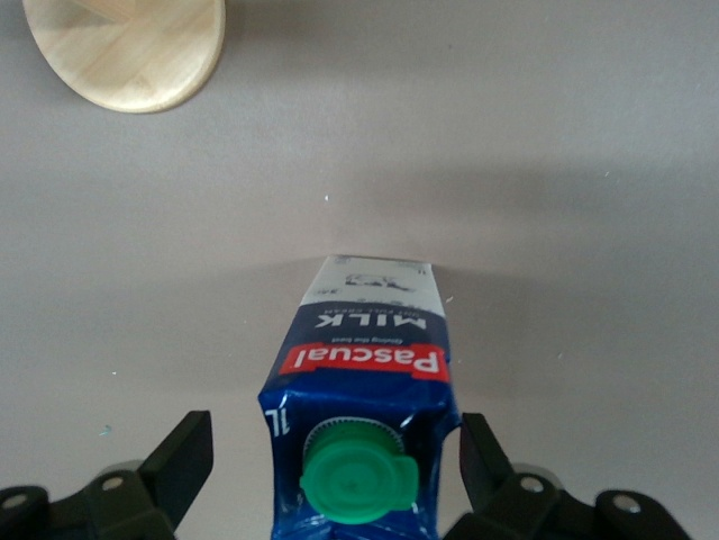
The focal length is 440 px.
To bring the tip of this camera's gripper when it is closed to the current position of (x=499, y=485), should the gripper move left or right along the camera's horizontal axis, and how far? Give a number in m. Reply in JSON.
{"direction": "right", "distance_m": 0.046}

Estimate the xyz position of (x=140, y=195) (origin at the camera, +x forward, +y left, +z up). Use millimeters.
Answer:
(311, 160, 57)

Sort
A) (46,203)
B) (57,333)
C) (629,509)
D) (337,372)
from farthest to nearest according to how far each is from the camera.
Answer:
(57,333) > (46,203) > (337,372) > (629,509)

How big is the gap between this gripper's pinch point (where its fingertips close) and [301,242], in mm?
176

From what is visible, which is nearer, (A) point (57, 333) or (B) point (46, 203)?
(B) point (46, 203)

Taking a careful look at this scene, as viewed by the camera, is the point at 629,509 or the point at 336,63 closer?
the point at 629,509

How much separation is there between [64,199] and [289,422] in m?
0.283

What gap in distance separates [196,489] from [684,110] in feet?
1.120

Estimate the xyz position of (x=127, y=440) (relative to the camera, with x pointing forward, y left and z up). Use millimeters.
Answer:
(371, 203, -142)

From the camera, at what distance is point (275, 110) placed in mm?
290

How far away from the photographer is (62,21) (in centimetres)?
27.4

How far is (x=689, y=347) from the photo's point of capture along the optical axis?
1.050 feet

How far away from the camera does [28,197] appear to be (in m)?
0.316

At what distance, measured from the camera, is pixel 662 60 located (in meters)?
0.269

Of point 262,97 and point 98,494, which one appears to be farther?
point 262,97

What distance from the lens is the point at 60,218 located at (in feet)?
1.047

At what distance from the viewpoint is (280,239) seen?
314 millimetres

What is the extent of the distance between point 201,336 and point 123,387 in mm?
86

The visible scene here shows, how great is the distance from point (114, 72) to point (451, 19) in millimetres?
218

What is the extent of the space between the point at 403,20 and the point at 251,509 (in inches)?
15.93

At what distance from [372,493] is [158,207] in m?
0.263

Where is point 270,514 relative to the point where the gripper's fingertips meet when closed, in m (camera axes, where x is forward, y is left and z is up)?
(0.222, 0.073, -0.152)

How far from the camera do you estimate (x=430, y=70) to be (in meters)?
0.278

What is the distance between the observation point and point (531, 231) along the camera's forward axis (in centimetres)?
30.3

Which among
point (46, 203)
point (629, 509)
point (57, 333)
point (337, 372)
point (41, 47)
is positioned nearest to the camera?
point (629, 509)

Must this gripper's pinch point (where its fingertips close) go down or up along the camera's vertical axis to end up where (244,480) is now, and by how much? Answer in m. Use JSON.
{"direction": "down", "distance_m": 0.117}

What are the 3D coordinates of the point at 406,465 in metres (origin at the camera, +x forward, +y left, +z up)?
(0.129, -0.013, -0.057)
